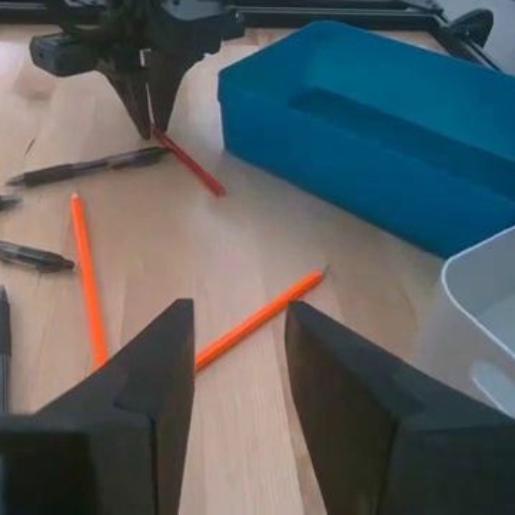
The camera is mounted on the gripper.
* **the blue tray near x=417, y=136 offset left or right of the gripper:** 20.5 cm to the right
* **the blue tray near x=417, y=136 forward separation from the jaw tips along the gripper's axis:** 36.5 cm
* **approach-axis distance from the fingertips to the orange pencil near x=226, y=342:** 14.7 cm
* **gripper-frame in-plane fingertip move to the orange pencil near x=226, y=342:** 0.8 cm to the right, 9.1 cm down
